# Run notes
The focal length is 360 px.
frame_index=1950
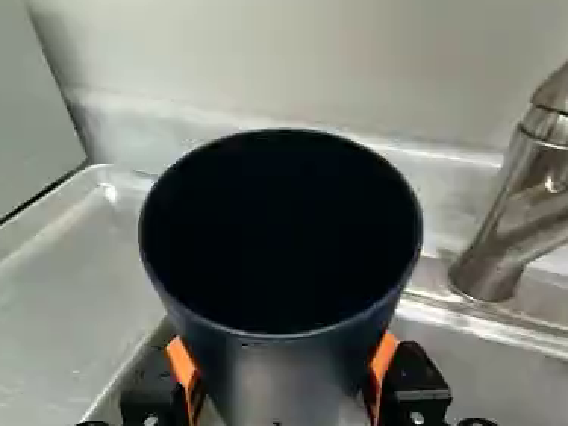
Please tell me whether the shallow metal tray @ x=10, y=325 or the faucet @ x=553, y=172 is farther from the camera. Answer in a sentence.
The shallow metal tray lies farther out.
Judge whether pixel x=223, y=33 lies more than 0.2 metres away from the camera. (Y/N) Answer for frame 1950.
Y
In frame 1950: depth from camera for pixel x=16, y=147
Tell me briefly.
Approximately 0.390 metres.
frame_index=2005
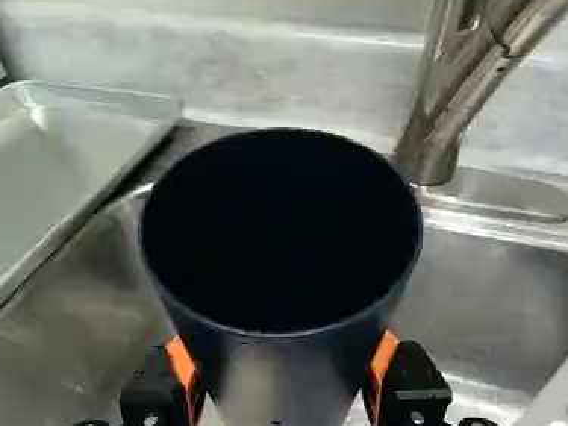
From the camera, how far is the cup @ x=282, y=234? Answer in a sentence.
The depth is 0.157 metres.
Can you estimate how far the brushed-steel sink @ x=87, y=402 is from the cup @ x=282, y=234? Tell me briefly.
Roughly 0.298 metres in a straight line.
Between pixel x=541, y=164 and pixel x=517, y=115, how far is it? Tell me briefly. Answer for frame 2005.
Approximately 0.058 metres.
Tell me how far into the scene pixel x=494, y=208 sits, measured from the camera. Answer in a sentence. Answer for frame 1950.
It's about 0.283 metres away.
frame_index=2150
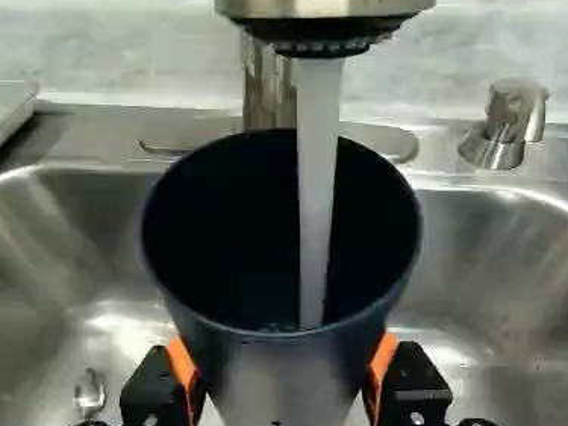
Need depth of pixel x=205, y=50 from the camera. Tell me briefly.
Close to 0.389 metres.
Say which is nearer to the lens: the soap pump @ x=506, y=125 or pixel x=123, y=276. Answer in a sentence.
The soap pump @ x=506, y=125 is the nearer one.
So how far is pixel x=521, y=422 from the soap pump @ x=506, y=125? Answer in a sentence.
It's about 0.272 metres.
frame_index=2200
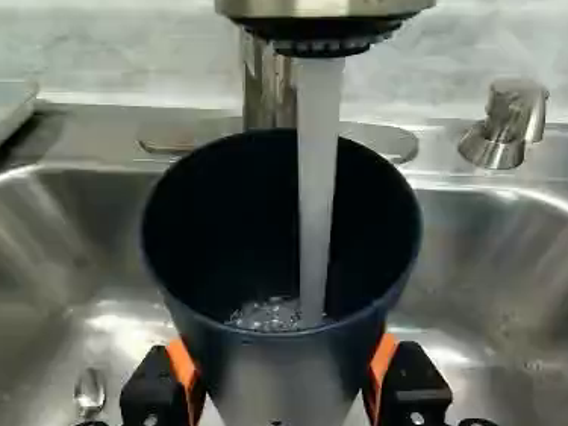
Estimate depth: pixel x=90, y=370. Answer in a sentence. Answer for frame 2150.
I'd say 0.388 metres.
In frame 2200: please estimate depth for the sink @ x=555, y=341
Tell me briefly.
Roughly 0.301 metres.
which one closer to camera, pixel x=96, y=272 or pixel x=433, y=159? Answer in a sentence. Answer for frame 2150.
The nearer one is pixel x=433, y=159.
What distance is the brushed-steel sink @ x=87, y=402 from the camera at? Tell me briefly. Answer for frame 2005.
0.318 metres.
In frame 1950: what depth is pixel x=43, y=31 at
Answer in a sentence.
It's about 0.444 metres away.
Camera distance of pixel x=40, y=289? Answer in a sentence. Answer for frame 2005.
The camera is 0.262 metres from pixel x=40, y=289.
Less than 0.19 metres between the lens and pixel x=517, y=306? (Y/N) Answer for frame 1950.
N
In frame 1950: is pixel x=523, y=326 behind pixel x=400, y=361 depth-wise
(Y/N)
Y
